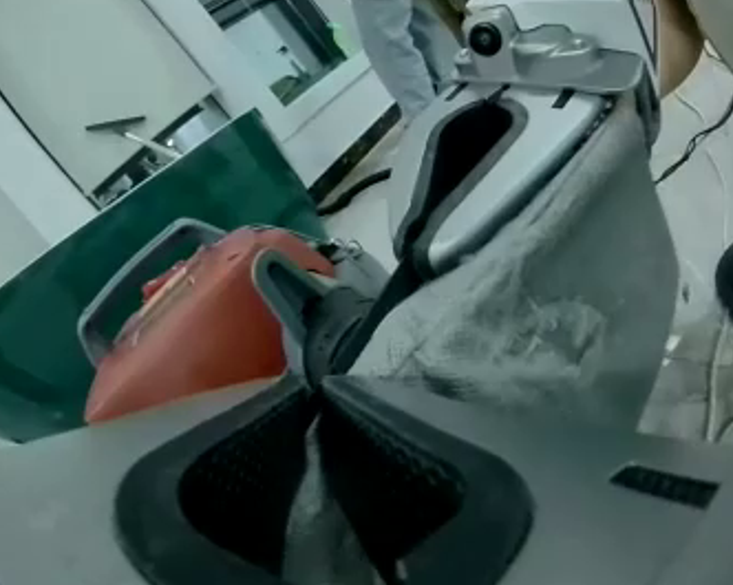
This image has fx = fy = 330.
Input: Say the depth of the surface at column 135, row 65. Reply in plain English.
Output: In this image, the depth of the surface at column 135, row 65 is roughly 102.5 cm.
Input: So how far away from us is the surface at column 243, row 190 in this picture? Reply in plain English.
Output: The camera sees the surface at column 243, row 190 at a depth of 75.6 cm.
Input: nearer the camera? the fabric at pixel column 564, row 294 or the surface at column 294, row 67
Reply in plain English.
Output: Between the fabric at pixel column 564, row 294 and the surface at column 294, row 67, the one more in the foreground is the fabric at pixel column 564, row 294.
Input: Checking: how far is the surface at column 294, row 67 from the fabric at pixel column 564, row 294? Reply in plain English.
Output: The surface at column 294, row 67 and the fabric at pixel column 564, row 294 are 208.4 cm apart.
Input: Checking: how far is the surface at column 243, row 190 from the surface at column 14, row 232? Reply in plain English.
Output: The distance of the surface at column 243, row 190 from the surface at column 14, row 232 is about 108.7 cm.
